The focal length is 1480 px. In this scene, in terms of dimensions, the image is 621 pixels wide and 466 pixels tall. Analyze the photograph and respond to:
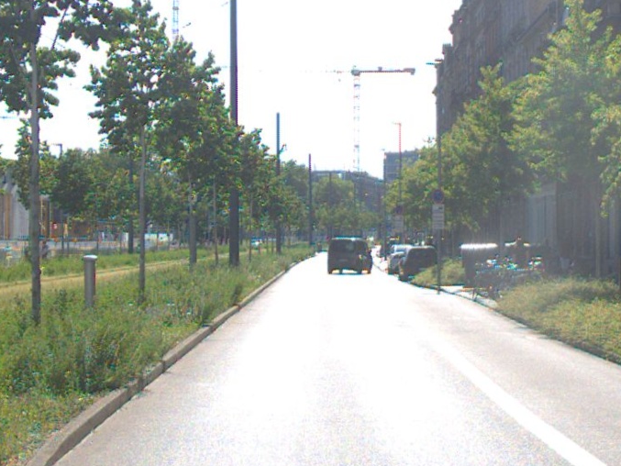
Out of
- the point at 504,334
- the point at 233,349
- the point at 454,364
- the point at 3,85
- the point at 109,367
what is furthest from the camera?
the point at 504,334

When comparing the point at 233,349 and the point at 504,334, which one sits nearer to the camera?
the point at 233,349

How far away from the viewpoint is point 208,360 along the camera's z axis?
63.9ft

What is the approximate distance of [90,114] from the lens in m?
26.6

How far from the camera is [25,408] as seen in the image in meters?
12.2

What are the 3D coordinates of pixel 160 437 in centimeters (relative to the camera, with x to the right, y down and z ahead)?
(-119, 155, 1182)

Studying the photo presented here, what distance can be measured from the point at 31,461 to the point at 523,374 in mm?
9428

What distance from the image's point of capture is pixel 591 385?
1735 cm

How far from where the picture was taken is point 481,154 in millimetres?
55639

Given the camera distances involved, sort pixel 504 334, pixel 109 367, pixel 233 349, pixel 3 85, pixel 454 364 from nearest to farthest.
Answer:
1. pixel 109 367
2. pixel 3 85
3. pixel 454 364
4. pixel 233 349
5. pixel 504 334

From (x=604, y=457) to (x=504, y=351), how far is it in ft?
38.6

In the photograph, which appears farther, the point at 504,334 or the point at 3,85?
the point at 504,334

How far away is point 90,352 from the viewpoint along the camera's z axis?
14500 mm

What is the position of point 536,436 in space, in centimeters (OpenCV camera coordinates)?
(189, 162, 1231)

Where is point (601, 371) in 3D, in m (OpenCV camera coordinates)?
(3.84, 1.75, 19.41)

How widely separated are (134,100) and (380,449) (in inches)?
611

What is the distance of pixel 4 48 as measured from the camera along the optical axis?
53.4 feet

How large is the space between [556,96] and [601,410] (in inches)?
902

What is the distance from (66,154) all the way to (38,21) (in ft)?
199

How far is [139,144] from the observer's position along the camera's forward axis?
87.2 feet

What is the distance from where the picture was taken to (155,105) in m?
26.7

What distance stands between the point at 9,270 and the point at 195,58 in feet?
102

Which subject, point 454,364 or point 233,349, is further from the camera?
point 233,349
